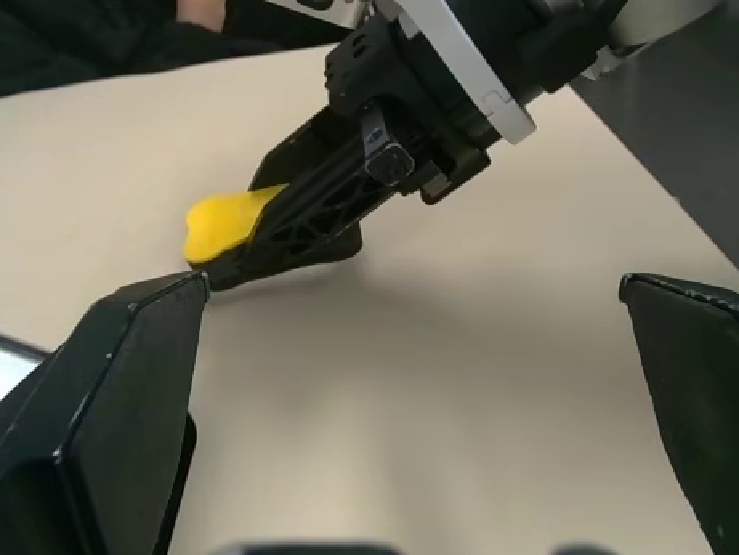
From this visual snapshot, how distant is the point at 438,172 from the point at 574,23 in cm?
6.4

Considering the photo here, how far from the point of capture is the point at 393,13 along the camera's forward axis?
0.625ft

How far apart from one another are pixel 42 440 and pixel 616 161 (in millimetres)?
342

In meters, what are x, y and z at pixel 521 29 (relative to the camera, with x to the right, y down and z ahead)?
(0.048, -0.079, 0.196)

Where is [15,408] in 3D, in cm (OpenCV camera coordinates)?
(-3.5, 1.3, 6.2)

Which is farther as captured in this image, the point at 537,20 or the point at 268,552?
the point at 537,20

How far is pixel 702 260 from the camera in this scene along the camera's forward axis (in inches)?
10.91

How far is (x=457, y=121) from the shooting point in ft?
0.683

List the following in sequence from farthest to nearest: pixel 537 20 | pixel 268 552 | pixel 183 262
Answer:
pixel 183 262 → pixel 537 20 → pixel 268 552

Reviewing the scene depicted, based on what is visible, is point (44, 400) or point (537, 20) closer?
point (44, 400)

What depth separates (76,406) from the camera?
0.062 m

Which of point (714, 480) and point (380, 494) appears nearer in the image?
point (714, 480)

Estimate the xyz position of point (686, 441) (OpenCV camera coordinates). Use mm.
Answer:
(42, 22, 85)

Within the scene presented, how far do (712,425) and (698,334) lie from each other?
1.2 cm

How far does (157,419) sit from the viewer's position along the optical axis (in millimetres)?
78

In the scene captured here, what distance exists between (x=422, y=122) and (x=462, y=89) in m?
0.018

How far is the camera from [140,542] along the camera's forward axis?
0.073 metres

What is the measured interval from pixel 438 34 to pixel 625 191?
0.603ft

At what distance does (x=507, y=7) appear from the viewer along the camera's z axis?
0.194 m

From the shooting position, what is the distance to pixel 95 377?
0.212ft

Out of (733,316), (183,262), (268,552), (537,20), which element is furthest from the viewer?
(183,262)

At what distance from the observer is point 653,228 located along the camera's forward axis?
0.298m

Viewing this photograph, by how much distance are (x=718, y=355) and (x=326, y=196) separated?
0.513ft
